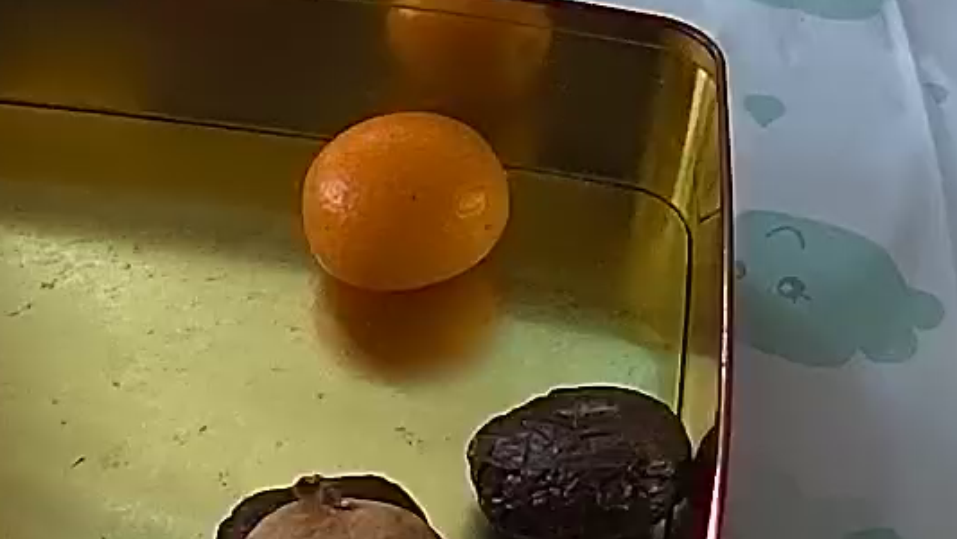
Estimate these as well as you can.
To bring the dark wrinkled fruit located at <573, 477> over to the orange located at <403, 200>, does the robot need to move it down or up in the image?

up

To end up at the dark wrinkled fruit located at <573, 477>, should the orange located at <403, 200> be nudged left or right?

right

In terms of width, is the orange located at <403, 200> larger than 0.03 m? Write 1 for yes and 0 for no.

1

